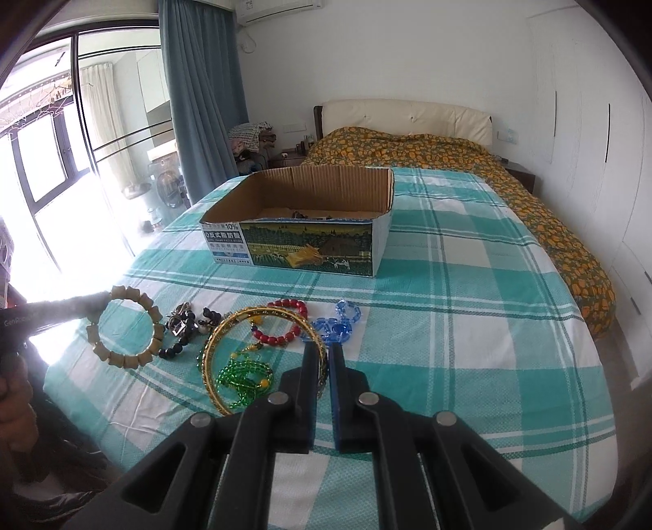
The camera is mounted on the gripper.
> quick check: the surface at x=245, y=112 or the surface at x=139, y=389 closer to cam? Answer in a sentence.
The surface at x=139, y=389 is closer to the camera.
> Is the surface at x=132, y=221 located more distant from the camera compared to the surface at x=151, y=449? Write 1 for yes and 0 for no.
1
> As seen in the photo, which lies farther from the camera: the surface at x=228, y=282 or the surface at x=447, y=405? Tell me briefly.
The surface at x=228, y=282, by depth.
